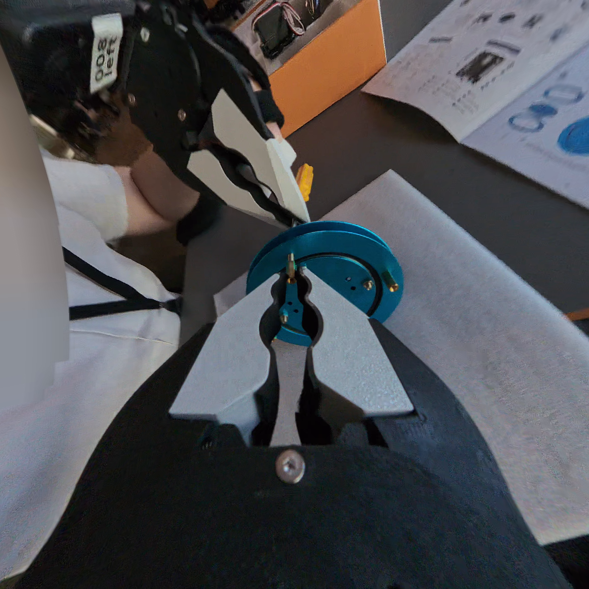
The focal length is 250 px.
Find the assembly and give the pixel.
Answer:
(337, 255)

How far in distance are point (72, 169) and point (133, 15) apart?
0.29m

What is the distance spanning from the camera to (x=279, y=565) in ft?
0.13

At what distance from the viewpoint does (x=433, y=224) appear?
0.24m

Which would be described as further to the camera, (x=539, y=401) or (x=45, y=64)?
(x=539, y=401)

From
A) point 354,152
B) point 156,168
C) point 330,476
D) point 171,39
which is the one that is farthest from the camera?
point 156,168

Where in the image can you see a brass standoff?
[290, 267]

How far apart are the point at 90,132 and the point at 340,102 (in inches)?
233.68

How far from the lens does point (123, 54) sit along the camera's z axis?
0.16 meters

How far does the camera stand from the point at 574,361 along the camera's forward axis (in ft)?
0.52

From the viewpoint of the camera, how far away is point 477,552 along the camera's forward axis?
40 millimetres

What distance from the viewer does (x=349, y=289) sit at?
18.0cm

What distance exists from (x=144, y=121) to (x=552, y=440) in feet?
1.15

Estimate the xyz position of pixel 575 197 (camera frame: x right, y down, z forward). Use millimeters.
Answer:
(219, -76, 193)

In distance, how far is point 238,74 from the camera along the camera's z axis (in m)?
0.15

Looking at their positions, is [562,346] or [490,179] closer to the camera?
[562,346]

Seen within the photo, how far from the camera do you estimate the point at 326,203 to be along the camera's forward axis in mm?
322

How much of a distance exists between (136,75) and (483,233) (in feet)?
0.96

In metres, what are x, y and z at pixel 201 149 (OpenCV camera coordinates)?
(-0.074, -0.115, 0.195)

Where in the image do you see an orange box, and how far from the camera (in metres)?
(325, 63), 0.347 metres
